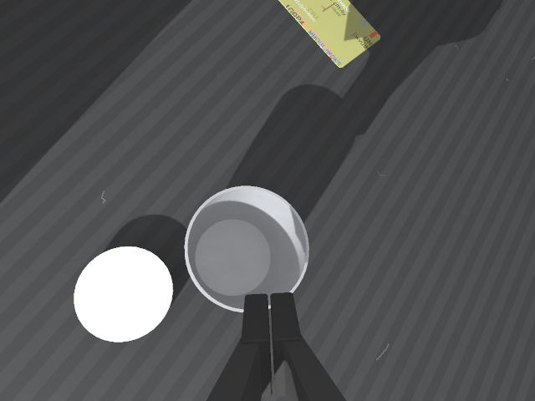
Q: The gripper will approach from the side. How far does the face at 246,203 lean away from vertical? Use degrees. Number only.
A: 5
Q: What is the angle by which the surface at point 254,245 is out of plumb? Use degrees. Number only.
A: 90
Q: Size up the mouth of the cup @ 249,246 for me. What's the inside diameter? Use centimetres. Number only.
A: 5.8
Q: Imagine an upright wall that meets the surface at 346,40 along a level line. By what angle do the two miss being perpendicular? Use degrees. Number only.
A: 0
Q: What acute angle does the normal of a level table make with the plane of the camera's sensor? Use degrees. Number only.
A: 70
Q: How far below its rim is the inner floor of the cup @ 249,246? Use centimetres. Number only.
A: 5.3
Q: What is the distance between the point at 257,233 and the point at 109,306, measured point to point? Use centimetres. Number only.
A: 9.4
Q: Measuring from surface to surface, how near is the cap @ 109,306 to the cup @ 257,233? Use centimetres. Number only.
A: 1.2
